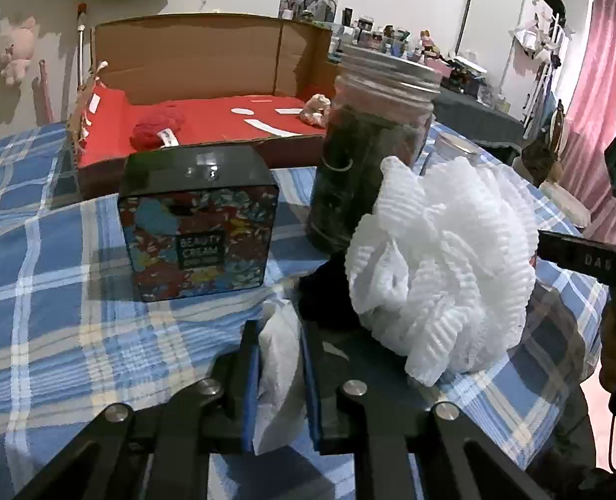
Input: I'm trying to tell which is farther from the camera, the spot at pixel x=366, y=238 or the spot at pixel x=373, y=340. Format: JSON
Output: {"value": "spot at pixel x=373, y=340"}
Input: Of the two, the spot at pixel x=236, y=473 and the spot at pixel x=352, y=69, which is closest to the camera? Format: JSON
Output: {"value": "spot at pixel x=236, y=473"}
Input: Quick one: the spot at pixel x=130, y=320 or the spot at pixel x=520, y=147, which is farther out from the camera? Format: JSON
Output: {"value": "spot at pixel x=520, y=147"}
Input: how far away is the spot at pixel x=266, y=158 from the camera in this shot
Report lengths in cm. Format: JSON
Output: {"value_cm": 23.5}
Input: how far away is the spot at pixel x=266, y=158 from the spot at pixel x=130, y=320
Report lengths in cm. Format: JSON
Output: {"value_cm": 16.1}
